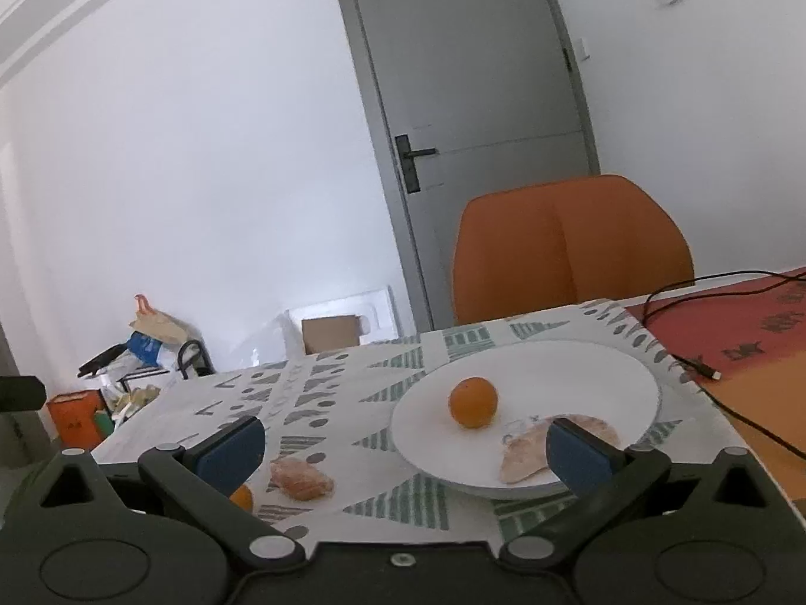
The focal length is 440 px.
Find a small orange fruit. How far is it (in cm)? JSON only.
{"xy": [473, 400], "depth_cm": 34.2}
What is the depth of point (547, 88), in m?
1.540
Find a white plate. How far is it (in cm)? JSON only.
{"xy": [539, 379], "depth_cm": 37.7}
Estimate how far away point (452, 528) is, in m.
0.256
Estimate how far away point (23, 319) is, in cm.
193.4
